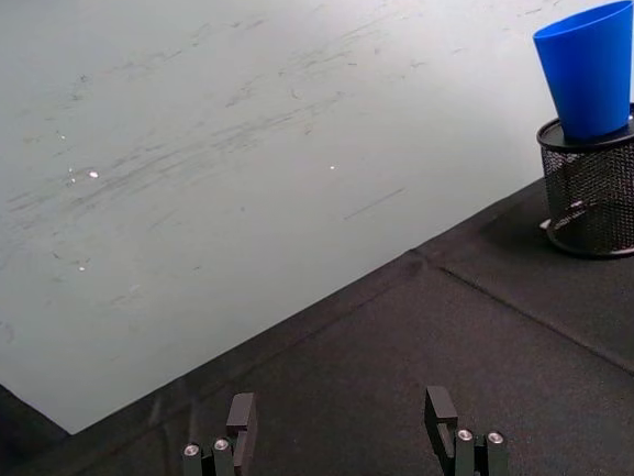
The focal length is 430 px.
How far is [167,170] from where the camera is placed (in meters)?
0.624

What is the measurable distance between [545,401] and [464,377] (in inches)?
2.06

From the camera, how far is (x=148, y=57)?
1.878 feet

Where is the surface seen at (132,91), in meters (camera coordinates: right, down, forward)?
(-0.248, -0.196, 0.580)

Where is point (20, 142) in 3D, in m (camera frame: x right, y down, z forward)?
(-0.386, -0.124, 0.562)

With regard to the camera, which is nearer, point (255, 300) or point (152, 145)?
point (152, 145)

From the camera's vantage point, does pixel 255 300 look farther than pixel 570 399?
Yes

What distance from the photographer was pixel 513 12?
0.698 metres

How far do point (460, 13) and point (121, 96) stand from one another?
525mm

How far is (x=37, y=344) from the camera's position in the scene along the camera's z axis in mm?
648

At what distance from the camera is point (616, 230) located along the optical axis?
0.326 meters

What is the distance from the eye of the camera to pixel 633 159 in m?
0.300

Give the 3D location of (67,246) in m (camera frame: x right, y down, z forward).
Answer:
(-0.355, 0.012, 0.618)

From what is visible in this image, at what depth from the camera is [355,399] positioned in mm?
313

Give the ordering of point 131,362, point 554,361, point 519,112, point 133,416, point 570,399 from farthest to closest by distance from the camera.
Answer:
point 519,112 → point 131,362 → point 133,416 → point 554,361 → point 570,399

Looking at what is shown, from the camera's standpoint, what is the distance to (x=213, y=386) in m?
0.387

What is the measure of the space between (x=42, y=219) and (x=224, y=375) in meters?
0.388

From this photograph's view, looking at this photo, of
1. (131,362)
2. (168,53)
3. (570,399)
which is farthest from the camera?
(131,362)

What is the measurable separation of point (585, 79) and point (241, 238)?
0.508 meters

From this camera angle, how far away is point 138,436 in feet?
1.204

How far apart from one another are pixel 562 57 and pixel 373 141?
41.0cm

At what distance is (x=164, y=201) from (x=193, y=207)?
0.140 feet

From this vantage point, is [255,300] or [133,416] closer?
[133,416]
